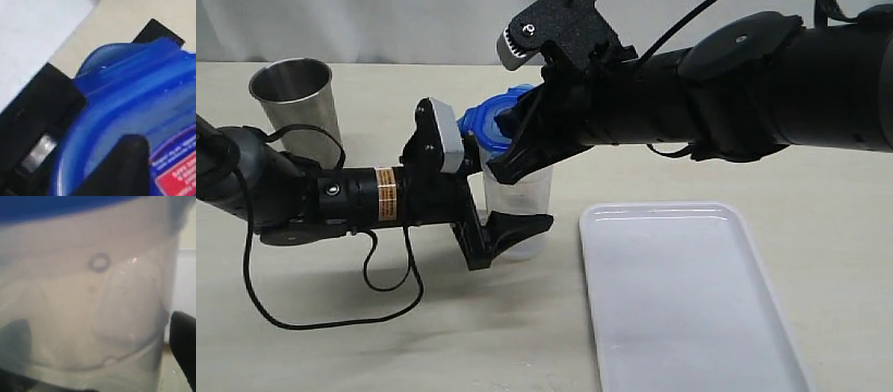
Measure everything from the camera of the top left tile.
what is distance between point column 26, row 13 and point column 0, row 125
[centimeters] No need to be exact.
Around 4 cm.
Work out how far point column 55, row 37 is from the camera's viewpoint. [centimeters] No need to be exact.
Around 14 cm.
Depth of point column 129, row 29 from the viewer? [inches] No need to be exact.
Around 15 in.
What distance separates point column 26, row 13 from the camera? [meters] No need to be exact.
Around 0.13 m.
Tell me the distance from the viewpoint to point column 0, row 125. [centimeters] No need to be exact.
Around 15 cm.
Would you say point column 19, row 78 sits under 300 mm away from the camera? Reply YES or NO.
YES.
